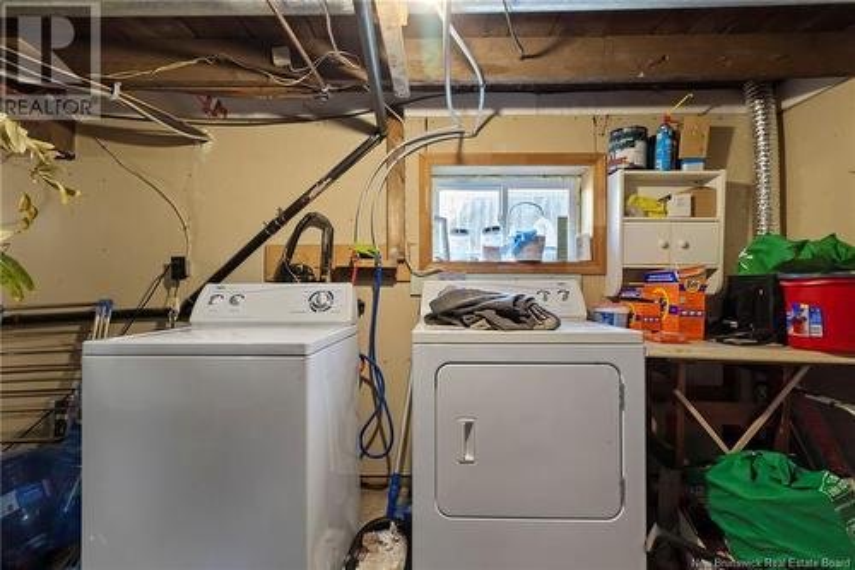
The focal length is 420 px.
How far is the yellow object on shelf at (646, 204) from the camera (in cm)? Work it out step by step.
Endpoints: (625, 203), (666, 207)
Real span ≈ 21.1 cm
Span in pixels = sqrt((666 - 625)^2 + (207 - 203)^2) = 41 px
Distance = focal length * real span / span in pixels = 420 * 21.1 / 41 = 216.1 cm
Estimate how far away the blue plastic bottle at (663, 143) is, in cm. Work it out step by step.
Endpoints: (666, 115), (664, 170)
Real span ≈ 27.2 cm
Span in pixels = sqrt((666 - 664)^2 + (170 - 115)^2) = 55 px
Distance = focal length * real span / span in pixels = 420 * 27.2 / 55 = 207.7 cm
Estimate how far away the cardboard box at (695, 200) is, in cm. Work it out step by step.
Endpoints: (666, 202), (717, 202)
Real span ≈ 26.0 cm
Span in pixels = 717 - 666 = 51 px
Distance = focal length * real span / span in pixels = 420 * 26.0 / 51 = 214.1 cm
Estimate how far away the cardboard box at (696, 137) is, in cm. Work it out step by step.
Endpoints: (694, 115), (694, 159)
Real span ≈ 21.1 cm
Span in pixels = 159 - 115 = 44 px
Distance = focal length * real span / span in pixels = 420 * 21.1 / 44 = 201.4 cm
